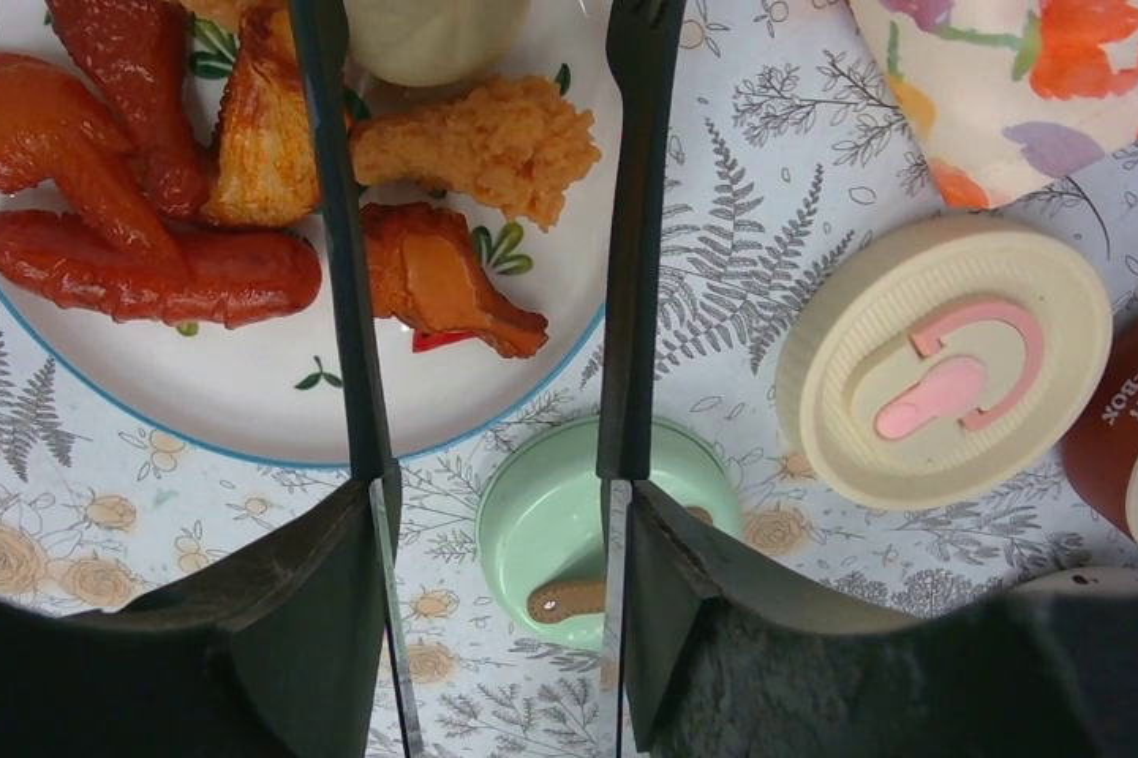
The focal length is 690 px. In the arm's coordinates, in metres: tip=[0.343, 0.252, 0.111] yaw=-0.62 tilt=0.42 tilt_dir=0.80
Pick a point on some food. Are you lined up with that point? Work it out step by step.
Food: at (476, 142)
Spot straight below the gripper: (487, 338)
Offset right in the image: about -0.002 m
Offset up in the image: about 0.061 m
Image right, in the arm's axes = (cos(yaw), sin(yaw)) = (cos(-0.62), sin(-0.62)) = (0.814, -0.581)
Image up, in the arm's axes = (-sin(yaw), cos(yaw)) = (0.581, 0.814)
Move = offset right * image right + offset up * image up = -0.002 * (0.814, -0.581) + 0.061 * (0.581, 0.814) = (0.034, 0.051) m
Goal = tip + move = (0.343, 0.252) + (0.034, 0.051) = (0.377, 0.303) m
Distance to move = sqrt(0.034^2 + 0.051^2) = 0.061 m
Lined up (within 0.02 m)? 0.061 >= 0.02, so no
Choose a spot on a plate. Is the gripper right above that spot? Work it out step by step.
Plate: at (271, 419)
Spot straight below the gripper: (487, 338)
Offset right in the image: about -0.078 m
Offset up in the image: about -0.036 m
Image right, in the arm's axes = (cos(yaw), sin(yaw)) = (cos(-0.62), sin(-0.62)) = (0.814, -0.581)
Image up, in the arm's axes = (-sin(yaw), cos(yaw)) = (0.581, 0.814)
Move = offset right * image right + offset up * image up = -0.078 * (0.814, -0.581) + (-0.036) * (0.581, 0.814) = (-0.084, 0.016) m
Goal = tip + move = (0.343, 0.252) + (-0.084, 0.016) = (0.259, 0.268) m
Distance to move = sqrt((-0.084)^2 + 0.016^2) = 0.086 m
Lined up (within 0.02 m)? 0.086 >= 0.02, so no
